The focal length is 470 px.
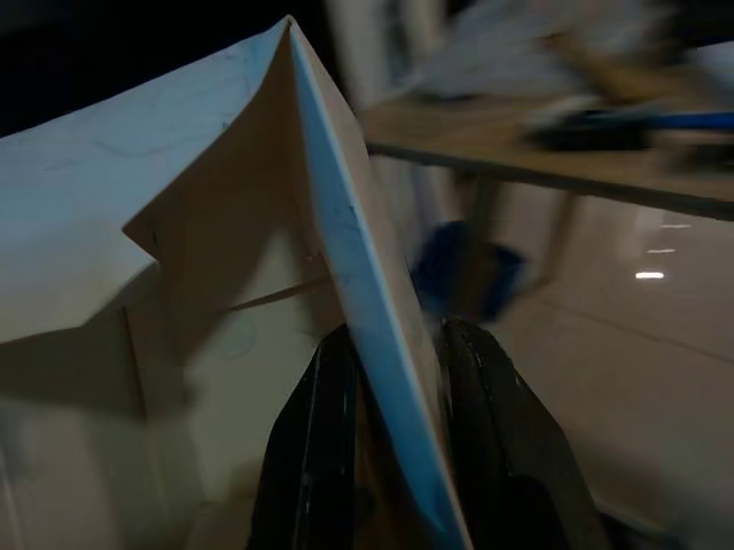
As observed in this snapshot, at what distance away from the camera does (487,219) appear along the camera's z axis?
83.7cm

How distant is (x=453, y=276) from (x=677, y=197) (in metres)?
0.571

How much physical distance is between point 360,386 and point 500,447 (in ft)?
0.088

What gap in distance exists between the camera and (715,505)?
82.7 cm

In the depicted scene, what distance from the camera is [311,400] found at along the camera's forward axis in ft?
0.239

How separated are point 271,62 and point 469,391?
6.5 cm

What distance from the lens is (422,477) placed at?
0.240ft

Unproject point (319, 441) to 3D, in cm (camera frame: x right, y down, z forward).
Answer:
(-0.7, 2.5, 6.6)

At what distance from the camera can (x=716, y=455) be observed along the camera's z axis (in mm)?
869

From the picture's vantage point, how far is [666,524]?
0.828 metres

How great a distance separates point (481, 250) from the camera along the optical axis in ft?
2.857

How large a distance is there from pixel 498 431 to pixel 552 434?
0.036 ft

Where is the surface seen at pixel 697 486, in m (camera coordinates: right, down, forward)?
(0.599, 0.399, 0.848)

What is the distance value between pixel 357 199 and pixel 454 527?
5.2 centimetres

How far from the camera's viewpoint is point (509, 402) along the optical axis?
0.071 m

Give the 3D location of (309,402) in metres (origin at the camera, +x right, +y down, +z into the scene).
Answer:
(-0.009, 0.021, 0.073)

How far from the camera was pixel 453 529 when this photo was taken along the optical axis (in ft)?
0.227
